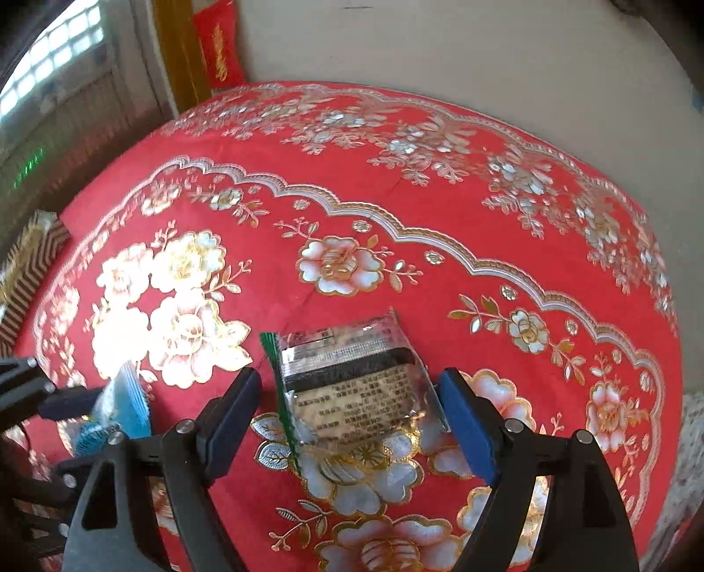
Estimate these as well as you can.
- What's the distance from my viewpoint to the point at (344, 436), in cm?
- 8.8 cm
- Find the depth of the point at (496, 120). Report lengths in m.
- 0.288 m
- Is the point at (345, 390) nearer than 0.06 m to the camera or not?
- No
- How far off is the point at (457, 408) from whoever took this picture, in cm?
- 9.0 cm
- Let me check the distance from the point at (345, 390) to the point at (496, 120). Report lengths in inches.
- 16.1 in
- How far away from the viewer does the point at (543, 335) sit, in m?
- 0.127 m
